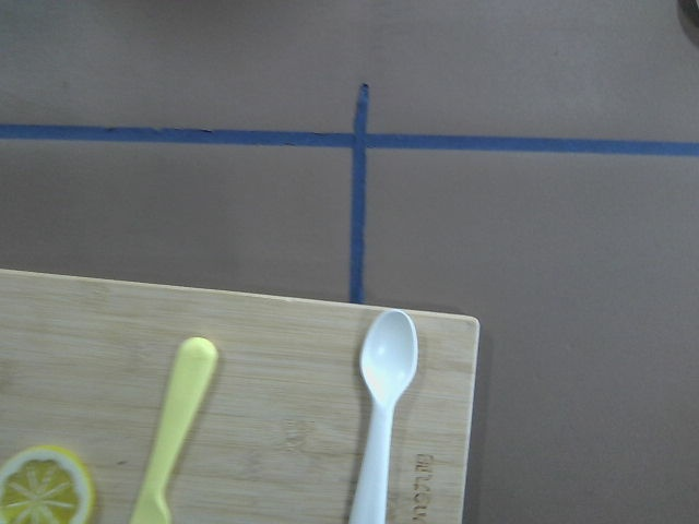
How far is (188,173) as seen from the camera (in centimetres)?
33.0

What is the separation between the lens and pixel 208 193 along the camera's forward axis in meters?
0.330

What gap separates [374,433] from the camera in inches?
11.80

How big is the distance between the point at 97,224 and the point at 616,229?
0.340 m

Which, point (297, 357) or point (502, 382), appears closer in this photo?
point (297, 357)

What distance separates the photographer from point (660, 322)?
0.337 m

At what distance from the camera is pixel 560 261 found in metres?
0.337

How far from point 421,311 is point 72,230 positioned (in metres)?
0.227

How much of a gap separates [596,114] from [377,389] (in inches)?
9.19

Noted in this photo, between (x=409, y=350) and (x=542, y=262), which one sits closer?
(x=409, y=350)

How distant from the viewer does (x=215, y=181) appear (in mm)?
330

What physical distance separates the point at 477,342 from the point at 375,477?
102 millimetres

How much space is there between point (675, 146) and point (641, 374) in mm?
153

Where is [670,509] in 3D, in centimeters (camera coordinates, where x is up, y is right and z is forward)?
(-15.9, 20.8, 32.8)

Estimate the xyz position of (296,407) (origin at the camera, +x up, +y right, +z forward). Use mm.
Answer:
(-86, -32, 307)

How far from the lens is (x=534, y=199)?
0.339 metres

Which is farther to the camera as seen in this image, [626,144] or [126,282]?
[626,144]

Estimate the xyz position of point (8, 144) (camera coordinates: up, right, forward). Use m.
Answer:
(0.078, -0.220, 0.326)

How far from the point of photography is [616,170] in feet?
1.124

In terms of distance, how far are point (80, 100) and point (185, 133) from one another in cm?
7.2

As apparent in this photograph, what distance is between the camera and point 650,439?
1.087ft
